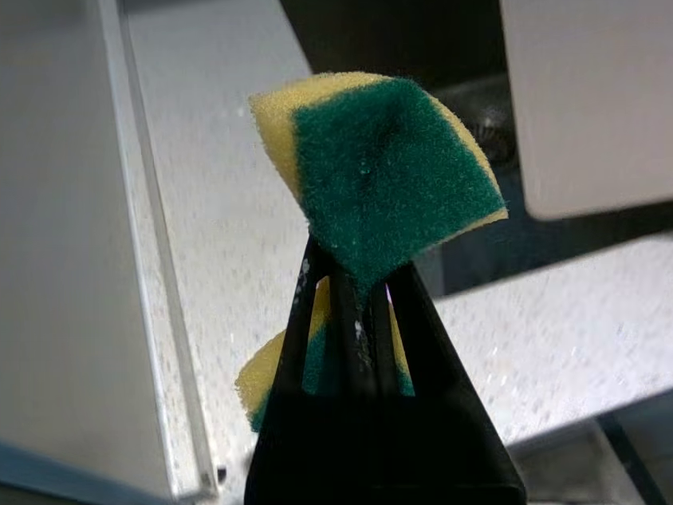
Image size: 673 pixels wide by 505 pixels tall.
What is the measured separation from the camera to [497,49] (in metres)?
0.743

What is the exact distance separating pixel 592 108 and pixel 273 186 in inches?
9.24

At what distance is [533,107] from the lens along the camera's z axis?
1.279 ft

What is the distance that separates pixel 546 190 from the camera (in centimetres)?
37.4

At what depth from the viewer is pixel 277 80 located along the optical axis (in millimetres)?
473

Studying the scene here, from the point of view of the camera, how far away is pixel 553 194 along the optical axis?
372 mm

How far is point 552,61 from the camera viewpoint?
0.388 meters

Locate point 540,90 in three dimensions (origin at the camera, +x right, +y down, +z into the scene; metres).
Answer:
(0.149, -0.119, 0.389)

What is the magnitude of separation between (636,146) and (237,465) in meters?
0.324

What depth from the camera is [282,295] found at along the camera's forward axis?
0.355 meters

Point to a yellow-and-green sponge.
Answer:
[379,179]

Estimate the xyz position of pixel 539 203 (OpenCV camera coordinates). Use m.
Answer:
(0.144, -0.035, 0.376)

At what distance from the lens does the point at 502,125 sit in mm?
748
